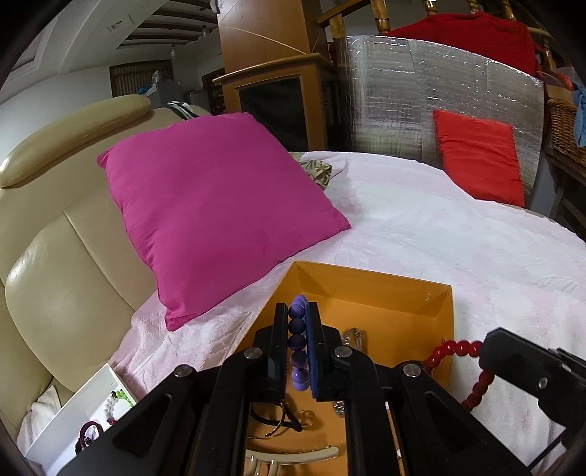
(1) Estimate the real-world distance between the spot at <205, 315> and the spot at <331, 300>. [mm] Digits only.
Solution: 187
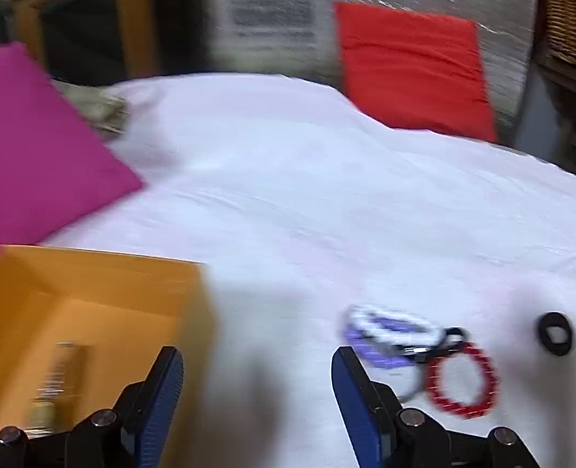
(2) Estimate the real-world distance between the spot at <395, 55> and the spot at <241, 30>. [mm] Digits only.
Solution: 433
